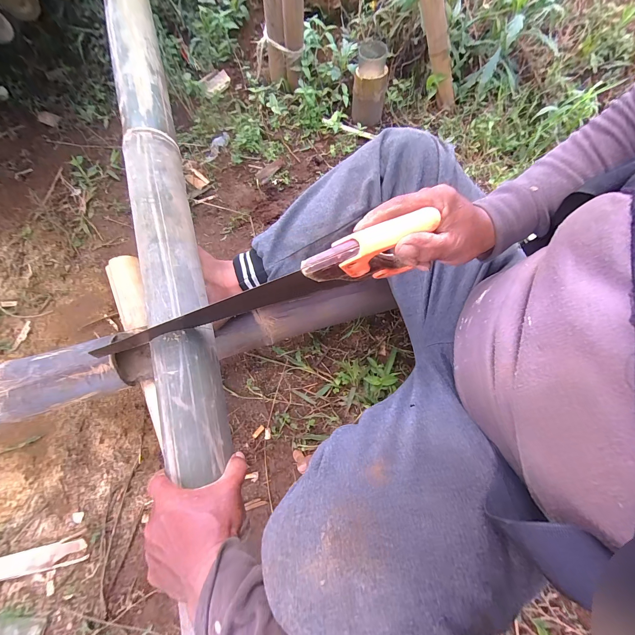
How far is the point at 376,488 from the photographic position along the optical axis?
19.7 centimetres

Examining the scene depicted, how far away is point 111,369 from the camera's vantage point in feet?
1.58

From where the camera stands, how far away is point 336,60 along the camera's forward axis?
2.770 feet

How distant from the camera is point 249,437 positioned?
1.925 feet

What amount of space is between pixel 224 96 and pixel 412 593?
45.86 inches

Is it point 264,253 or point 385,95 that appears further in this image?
point 385,95

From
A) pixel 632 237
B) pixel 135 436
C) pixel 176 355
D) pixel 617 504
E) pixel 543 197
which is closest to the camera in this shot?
pixel 617 504

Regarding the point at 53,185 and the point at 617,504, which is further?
the point at 53,185

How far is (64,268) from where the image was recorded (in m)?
0.72

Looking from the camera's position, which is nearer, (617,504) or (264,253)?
(617,504)

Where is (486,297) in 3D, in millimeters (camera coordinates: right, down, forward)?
(177, -21, 308)

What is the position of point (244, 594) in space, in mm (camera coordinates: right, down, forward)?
(-58, 219, 232)

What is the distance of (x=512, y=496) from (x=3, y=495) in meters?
0.84

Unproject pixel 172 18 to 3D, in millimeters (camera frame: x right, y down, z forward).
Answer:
(-467, -960, 943)

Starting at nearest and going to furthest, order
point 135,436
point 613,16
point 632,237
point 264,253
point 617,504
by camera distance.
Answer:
1. point 617,504
2. point 632,237
3. point 264,253
4. point 135,436
5. point 613,16

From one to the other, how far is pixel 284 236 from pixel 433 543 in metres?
0.40

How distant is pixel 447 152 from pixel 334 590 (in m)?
0.50

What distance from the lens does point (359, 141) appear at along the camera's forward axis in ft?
2.75

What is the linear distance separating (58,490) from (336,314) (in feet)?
2.06

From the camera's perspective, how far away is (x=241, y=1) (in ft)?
2.99

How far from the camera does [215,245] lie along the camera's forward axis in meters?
0.75

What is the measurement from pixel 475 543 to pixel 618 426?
0.394 feet

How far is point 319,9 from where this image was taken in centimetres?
88.6
